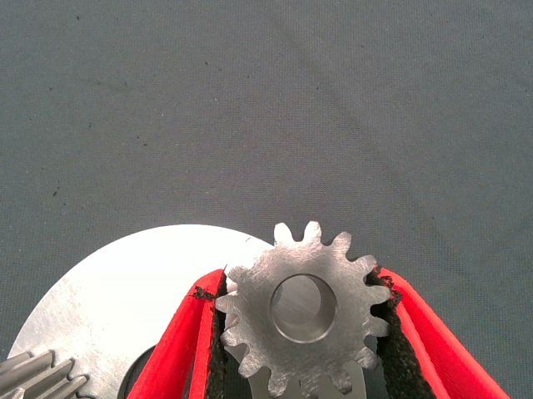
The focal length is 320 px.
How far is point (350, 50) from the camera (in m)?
0.151
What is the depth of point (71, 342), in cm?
11.9
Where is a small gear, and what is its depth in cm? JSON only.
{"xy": [306, 349], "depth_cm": 7.1}
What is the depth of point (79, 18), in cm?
14.4
